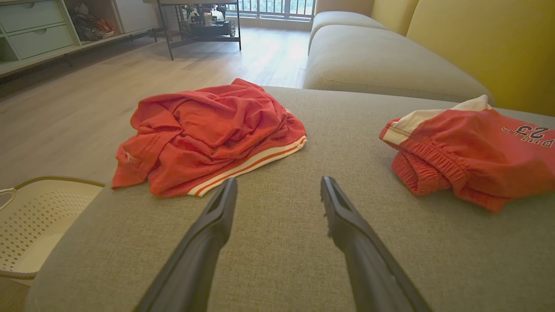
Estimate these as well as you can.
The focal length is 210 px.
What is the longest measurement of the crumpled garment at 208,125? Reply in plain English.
Around 226 mm, longest side.

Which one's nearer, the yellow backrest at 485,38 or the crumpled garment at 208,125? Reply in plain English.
Closer: the crumpled garment

